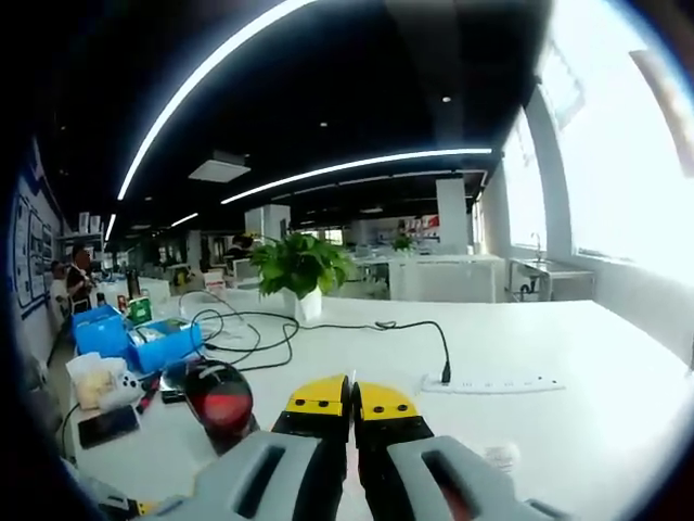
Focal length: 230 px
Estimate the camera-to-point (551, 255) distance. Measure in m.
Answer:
It's 1.78 m away.
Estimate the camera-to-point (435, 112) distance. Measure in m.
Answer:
It's 2.43 m away.
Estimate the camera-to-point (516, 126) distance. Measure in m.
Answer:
It's 2.19 m away.
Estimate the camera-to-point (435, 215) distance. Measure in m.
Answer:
It's 4.90 m away.
